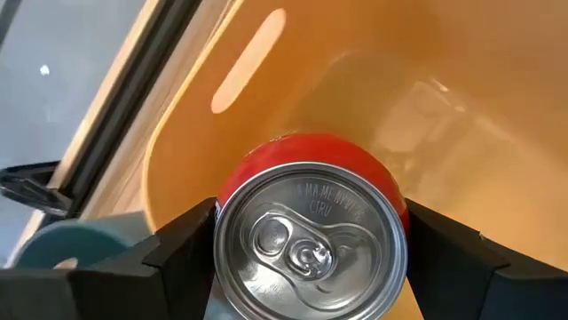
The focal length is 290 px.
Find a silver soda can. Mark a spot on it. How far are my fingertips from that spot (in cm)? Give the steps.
Where the fingertips would meet: pixel (312, 213), depth ≈ 11.0 cm
Silver soda can: pixel (311, 239), depth ≈ 7.6 cm
Ahead = object depth - fingertip depth = 7.6 - 11.0 = -3.4 cm
Right of the fingertips ≈ -0.3 cm
Down from the fingertips ≈ 0.1 cm
Distance = sqrt(ahead^2 + right^2 + down^2) = sqrt((-3.4)^2 + (-0.3)^2 + 0.1^2) = 3.4 cm
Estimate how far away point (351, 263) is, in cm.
7.6
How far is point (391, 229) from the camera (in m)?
0.074
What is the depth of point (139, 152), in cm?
26.0
